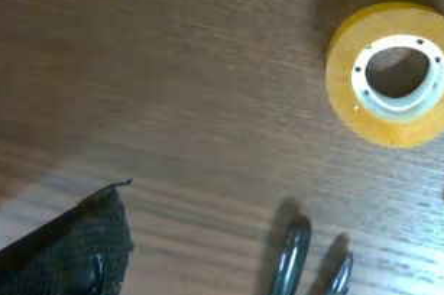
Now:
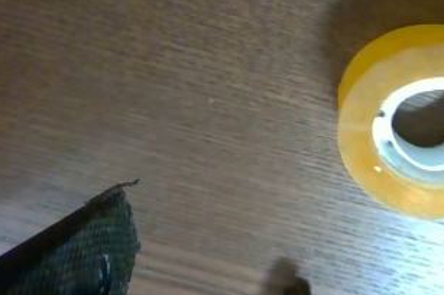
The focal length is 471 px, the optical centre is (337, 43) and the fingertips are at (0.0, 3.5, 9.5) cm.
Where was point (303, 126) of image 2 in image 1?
[301, 85]
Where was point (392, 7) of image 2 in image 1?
out of view
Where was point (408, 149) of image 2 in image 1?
[381, 98]
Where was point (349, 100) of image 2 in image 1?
[331, 58]
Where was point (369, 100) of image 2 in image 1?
[347, 54]
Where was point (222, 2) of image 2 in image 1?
out of view
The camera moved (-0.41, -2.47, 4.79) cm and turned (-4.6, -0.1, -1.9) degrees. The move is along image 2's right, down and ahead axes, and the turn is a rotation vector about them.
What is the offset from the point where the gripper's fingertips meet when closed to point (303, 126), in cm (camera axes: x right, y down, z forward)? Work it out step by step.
Match in image 1: (301, 85)
Lens distortion: small
Corrected for the turn = (301, 85) rotated by (4.6, 0.1, 1.9) degrees = (301, 46)
Shift in y = 46 − 126 = -80 px
Pixels from centre = 46 − 43 = 3 px
Depth = (focal length × move down − pixels from centre × move ahead) / shift = (471 × (-2.47) − 3 × 4.79) / (-80) = (-1163.37 − 14.37) / (-80) = -1177.74 / (-80) = 14.7 cm
Right of the camera = (x − centre x) × depth / focal length = (303 − 337) × 14.7 / 471 = -1.1 cm
Down from the camera = (y − centre y) × depth / focal length = (126 − 43) × 14.7 / 471 = 2.6 cm
From the fingertips = (right, down, depth) − fingertips = (-1.1, 2.6, 14.7) − (0.0, 3.5, 9.5) = (-1.1, -0.9, 5.2) cm
Is that point where the fingertips would close? no
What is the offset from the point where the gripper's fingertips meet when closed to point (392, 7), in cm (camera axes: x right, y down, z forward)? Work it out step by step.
Match in image 1: out of view, so can't triangulate
Depth by eye ≈ 13.5 cm
Right of the camera = (x − centre x) × depth / focal length = (392 − 337) × 13.5 / 471 = 1.6 cm
Down from the camera = (y − centre y) × depth / focal length = (7 − 43) × 13.5 / 471 = -1.0 cm
From the fingertips = (right, down, depth) − fingertips = (1.6, -1.0, 13.5) − (0.0, 3.5, 9.5) = (1.6, -4.5, 4.0) cm
Is that point where the fingertips would close? no
